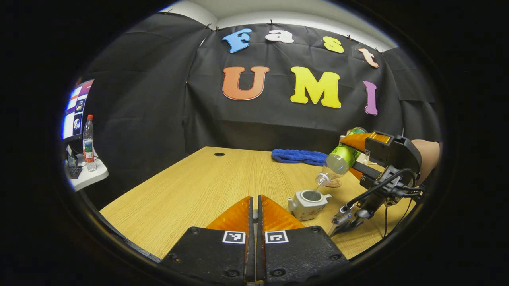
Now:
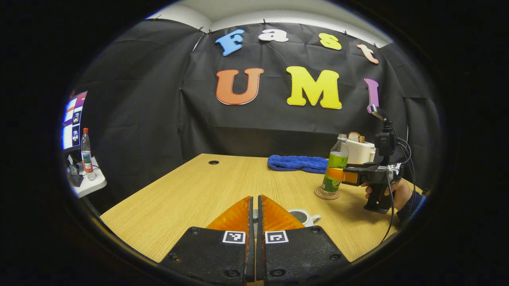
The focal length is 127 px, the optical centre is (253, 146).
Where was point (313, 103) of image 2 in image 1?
[315, 102]
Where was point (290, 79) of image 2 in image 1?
[294, 78]
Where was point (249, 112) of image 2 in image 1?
[253, 107]
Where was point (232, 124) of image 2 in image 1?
[237, 118]
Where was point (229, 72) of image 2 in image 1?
[235, 68]
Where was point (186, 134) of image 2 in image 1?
[190, 127]
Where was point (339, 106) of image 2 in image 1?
[339, 106]
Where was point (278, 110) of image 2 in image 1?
[282, 106]
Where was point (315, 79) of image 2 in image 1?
[317, 80]
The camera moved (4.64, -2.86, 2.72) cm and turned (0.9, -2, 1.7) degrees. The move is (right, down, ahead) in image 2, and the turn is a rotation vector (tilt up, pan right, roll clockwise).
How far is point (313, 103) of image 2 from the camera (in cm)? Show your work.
Same point in image 1: (315, 102)
Lens distortion: too large to triangulate
Depth ≈ 61.8 cm
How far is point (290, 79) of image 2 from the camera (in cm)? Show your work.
Same point in image 1: (294, 78)
Lens distortion: too large to triangulate
Depth ≈ 62.7 cm
